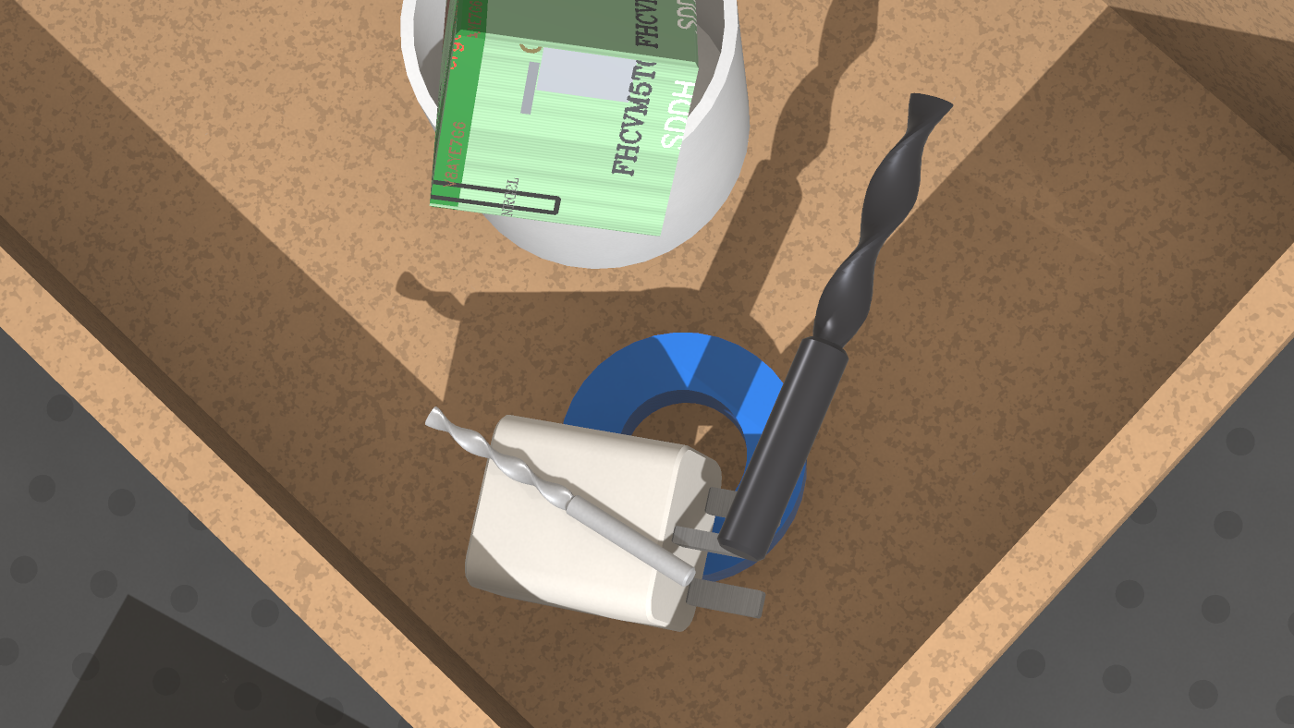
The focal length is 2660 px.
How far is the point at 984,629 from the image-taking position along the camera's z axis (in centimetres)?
54.4

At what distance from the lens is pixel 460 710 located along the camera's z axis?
21.59 inches

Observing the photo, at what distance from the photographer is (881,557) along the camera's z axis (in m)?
0.665

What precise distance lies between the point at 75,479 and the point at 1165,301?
28.2 centimetres

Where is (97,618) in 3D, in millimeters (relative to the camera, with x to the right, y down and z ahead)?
(-140, 65, 679)

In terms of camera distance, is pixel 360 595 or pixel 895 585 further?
pixel 895 585

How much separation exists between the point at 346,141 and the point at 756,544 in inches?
6.84

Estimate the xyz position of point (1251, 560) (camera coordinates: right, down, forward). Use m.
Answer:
(0.150, 0.049, 0.662)

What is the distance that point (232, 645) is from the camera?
2.217 ft

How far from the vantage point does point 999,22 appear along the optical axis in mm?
688

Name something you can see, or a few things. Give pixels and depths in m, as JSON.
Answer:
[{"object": "plug", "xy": [579, 557], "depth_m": 0.612}]

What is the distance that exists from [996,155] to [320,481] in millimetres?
192

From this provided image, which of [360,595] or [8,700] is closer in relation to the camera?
[360,595]

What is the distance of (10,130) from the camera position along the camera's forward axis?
70.2 centimetres

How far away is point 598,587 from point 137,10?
214mm

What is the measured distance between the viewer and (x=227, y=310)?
68.9 centimetres

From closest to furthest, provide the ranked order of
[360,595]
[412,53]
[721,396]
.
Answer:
[360,595] < [412,53] < [721,396]

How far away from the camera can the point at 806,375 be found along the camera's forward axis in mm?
603
